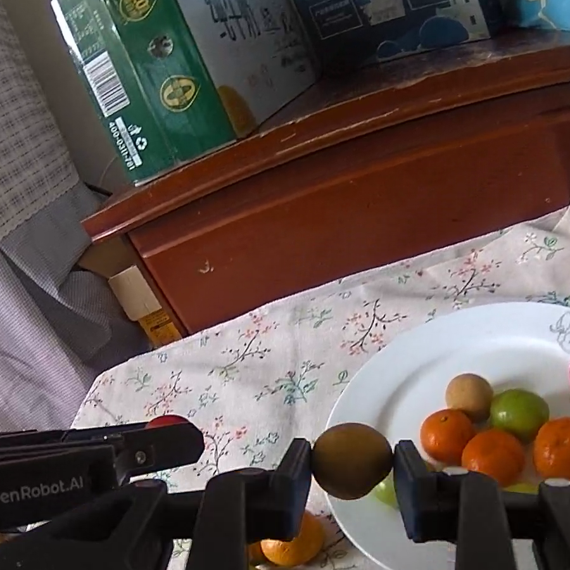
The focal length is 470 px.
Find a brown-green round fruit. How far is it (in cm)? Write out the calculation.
Pixel: (352, 460)
Opposite edges: (321, 486), (379, 431)
Size in the image = sqrt((379 - 321)^2 + (486 - 431)^2) = 80 px
True size: about 2.4 cm
Distance = focal length * true size / size in the image = 470 * 2.4 / 80 = 14.1 cm
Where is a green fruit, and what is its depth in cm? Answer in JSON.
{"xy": [519, 413], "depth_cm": 23.5}
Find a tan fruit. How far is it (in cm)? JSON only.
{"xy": [470, 396], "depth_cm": 25.9}
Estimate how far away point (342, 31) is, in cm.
50.7
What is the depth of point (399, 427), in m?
0.288
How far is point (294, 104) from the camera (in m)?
0.422
